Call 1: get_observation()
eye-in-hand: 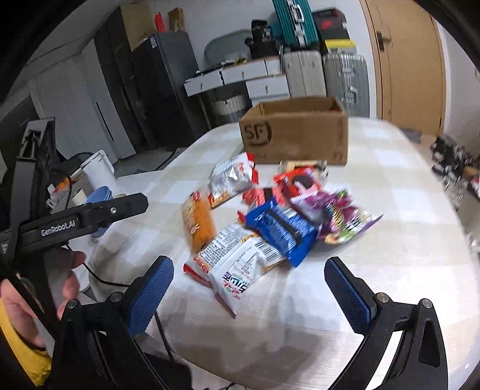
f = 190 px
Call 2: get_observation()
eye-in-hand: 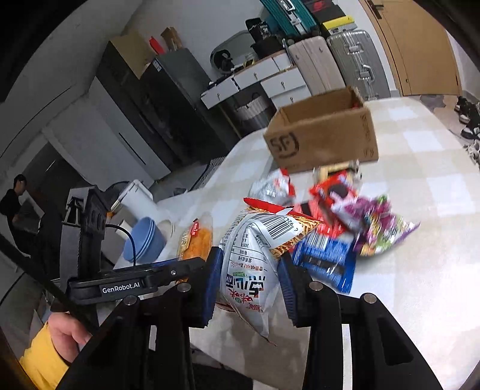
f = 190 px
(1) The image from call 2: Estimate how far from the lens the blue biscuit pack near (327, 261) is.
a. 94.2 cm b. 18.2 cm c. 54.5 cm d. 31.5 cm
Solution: b
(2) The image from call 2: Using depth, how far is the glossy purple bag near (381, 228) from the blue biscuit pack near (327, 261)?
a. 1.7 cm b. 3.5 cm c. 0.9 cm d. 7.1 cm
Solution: d
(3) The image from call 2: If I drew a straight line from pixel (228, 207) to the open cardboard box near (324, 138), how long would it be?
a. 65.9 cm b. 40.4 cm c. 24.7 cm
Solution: c
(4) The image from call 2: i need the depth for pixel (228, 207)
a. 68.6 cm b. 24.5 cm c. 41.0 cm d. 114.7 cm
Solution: c
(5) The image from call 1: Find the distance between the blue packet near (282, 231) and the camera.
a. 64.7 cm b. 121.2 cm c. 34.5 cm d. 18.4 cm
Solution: d
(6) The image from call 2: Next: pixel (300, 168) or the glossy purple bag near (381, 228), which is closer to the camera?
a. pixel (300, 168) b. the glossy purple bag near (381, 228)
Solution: b
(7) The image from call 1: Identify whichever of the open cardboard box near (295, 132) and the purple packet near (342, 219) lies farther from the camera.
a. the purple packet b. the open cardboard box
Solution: b
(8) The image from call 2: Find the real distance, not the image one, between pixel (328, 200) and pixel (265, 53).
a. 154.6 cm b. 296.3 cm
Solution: a
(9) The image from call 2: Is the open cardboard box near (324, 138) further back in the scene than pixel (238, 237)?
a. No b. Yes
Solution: b
